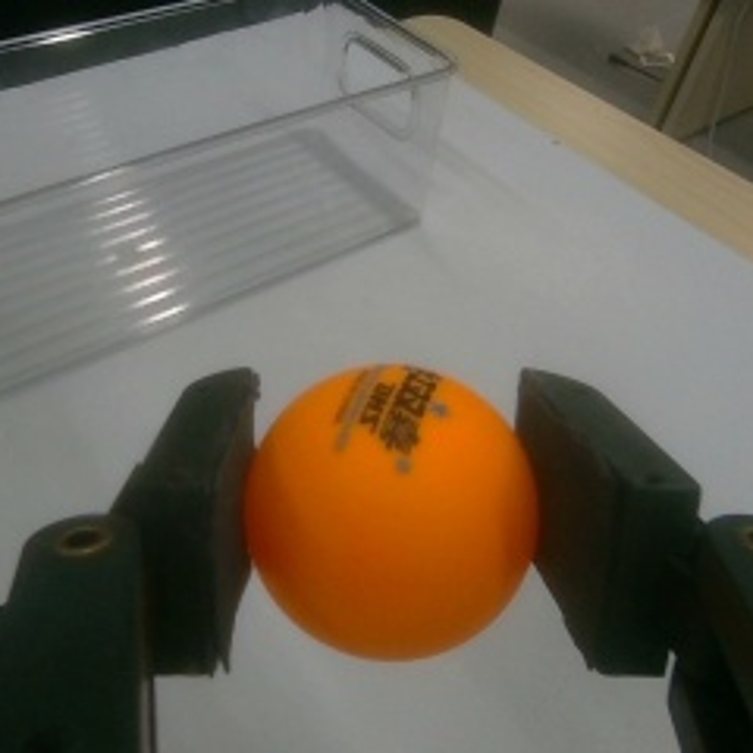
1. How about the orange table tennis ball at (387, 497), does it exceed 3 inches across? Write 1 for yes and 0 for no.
0
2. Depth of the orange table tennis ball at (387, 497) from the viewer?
about 6.9 centimeters
